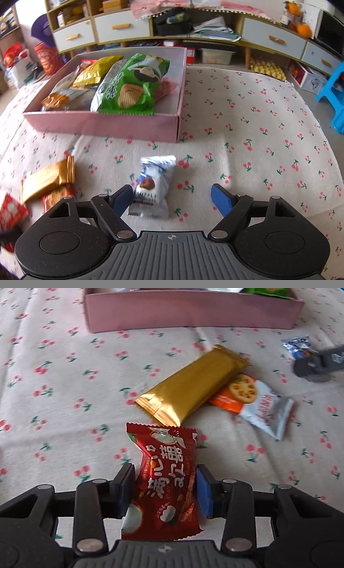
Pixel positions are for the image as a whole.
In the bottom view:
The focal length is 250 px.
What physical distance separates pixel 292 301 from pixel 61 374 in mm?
263

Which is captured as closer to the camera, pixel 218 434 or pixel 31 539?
pixel 31 539

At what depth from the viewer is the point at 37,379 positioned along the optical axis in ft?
0.657

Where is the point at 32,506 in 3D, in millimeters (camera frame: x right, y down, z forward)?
(-52, 31, 82)

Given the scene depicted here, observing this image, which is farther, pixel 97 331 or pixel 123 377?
pixel 97 331

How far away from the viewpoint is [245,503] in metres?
0.085

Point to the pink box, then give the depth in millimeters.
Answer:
[193, 314], 240 millimeters

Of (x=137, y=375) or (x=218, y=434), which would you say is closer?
(x=218, y=434)

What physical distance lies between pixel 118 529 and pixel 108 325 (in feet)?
0.609

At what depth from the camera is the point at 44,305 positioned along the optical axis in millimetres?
258

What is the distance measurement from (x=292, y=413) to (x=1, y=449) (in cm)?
24.9

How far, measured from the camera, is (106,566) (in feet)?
0.173

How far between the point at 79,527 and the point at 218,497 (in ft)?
0.194

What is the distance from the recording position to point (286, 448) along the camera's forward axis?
19.3 centimetres

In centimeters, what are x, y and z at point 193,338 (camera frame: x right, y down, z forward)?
(2.3, -9.0, 24.4)

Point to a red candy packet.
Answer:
(162, 484)

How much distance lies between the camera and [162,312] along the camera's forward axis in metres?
0.231

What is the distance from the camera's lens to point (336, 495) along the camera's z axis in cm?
17.4

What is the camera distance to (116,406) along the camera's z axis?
19.4 centimetres
